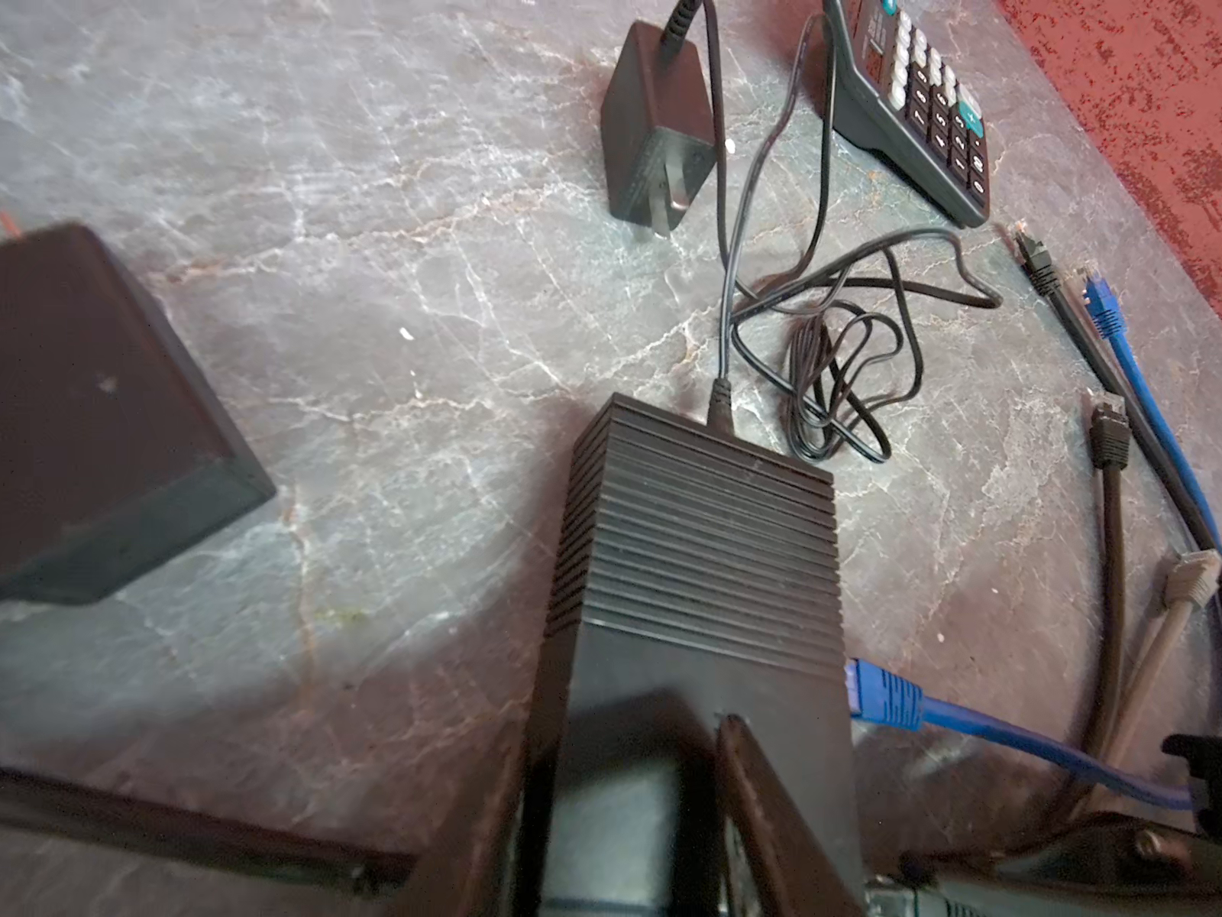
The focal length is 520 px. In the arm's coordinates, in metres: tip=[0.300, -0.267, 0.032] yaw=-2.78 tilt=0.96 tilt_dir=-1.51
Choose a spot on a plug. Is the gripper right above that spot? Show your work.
Plug: pixel (657, 128)
Going straight down, the gripper lands at: (619, 754)
Error right in the image ≈ 0.010 m
Error up in the image ≈ 0.156 m
Image right, in the arm's axes = (cos(yaw), sin(yaw)) = (cos(-2.78), sin(-2.78)) = (-0.935, -0.354)
Image up, in the arm's axes = (-sin(yaw), cos(yaw)) = (0.354, -0.935)
Move = error right × image right + error up × image up = 0.010 × (-0.935, -0.354) + 0.156 × (0.354, -0.935) = (0.046, -0.149) m
Target = tip + move = (0.300, -0.267) + (0.046, -0.149) = (0.346, -0.416) m
Distance to move = √(0.046² + (-0.149)²) = 0.156 m
Lined up (within 0.02 m)? 0.156 ≥ 0.02, so no
